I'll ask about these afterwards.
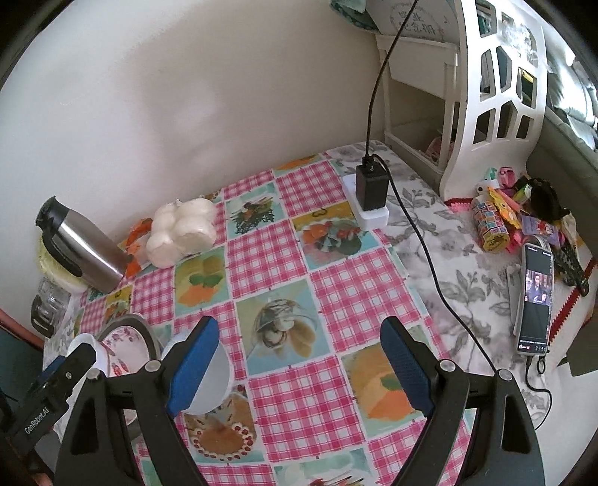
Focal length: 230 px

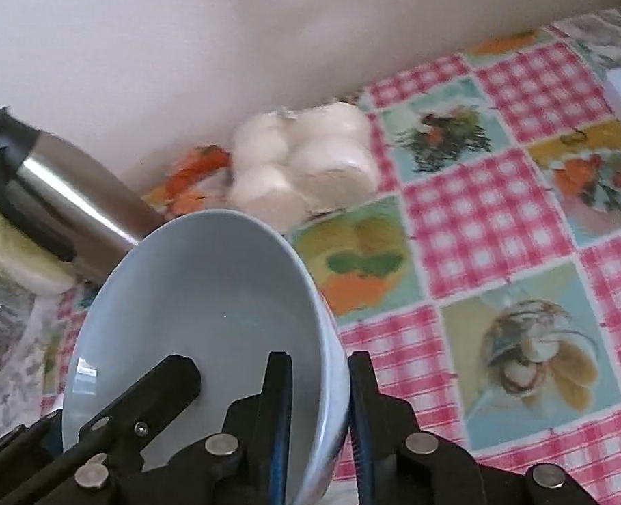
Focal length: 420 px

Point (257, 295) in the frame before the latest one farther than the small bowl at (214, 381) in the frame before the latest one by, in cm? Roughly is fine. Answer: 12 centimeters
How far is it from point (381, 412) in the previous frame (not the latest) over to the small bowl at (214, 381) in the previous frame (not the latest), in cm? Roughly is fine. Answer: 20 centimeters
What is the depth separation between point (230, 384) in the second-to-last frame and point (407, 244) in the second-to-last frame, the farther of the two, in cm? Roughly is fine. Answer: 11 centimeters
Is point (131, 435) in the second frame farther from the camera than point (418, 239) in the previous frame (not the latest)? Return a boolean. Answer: false
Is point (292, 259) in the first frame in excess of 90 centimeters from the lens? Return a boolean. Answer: false
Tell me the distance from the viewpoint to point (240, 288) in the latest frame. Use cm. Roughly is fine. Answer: 15 centimeters
